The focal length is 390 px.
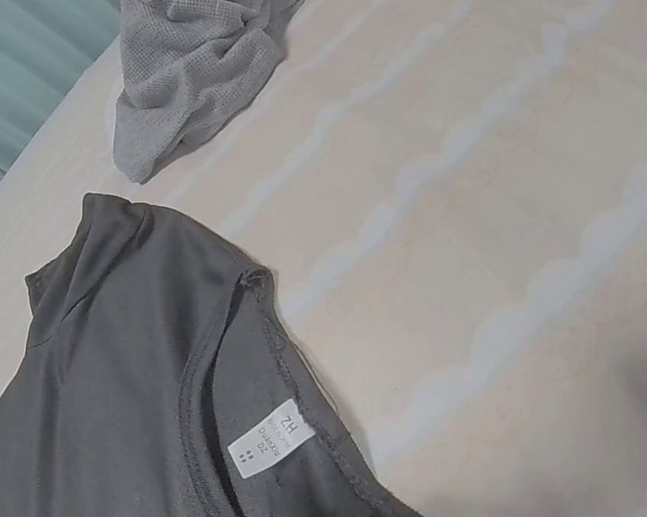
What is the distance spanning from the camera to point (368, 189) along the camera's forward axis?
0.205m

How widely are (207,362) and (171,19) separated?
0.909ft

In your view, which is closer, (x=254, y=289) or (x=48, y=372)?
(x=254, y=289)

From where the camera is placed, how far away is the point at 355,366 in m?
0.160

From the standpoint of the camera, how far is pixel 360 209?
0.660ft

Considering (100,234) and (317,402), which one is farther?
(100,234)

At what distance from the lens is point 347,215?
20.3 centimetres

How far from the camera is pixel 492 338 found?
0.142 meters

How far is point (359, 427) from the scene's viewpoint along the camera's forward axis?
14.6cm

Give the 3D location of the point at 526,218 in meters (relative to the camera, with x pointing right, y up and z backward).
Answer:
(0.080, 0.017, -0.160)

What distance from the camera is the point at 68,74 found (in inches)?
47.56

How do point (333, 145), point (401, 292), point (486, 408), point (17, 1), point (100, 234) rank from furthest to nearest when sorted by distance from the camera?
point (17, 1), point (100, 234), point (333, 145), point (401, 292), point (486, 408)

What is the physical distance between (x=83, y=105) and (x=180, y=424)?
0.795 metres

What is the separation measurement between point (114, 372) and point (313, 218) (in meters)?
0.153

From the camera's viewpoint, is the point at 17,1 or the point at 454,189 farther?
the point at 17,1

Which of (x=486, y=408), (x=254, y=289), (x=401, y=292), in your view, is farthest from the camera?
(x=254, y=289)

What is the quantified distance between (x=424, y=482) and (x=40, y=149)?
101.4 centimetres

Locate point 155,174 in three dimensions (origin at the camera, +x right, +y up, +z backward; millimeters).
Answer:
(-143, 79, -330)

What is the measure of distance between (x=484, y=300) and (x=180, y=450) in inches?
5.67

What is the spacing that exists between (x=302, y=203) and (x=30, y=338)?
0.910 feet

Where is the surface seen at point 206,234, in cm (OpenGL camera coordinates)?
(-7.0, 1.6, -23.7)

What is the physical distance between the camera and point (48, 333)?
0.912ft

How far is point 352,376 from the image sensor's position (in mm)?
158
